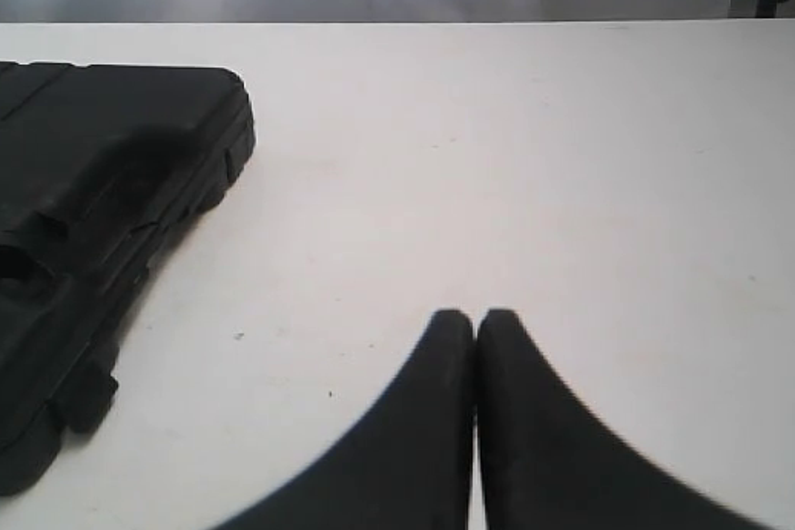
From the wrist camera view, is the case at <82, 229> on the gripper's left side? Yes
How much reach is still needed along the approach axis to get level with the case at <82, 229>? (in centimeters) About 24.6 centimeters
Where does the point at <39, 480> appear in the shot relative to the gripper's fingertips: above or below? Below
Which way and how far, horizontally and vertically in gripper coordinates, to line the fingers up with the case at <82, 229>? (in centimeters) 18.6 centimeters left, 7.2 centimeters down
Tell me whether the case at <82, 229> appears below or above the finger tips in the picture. Above
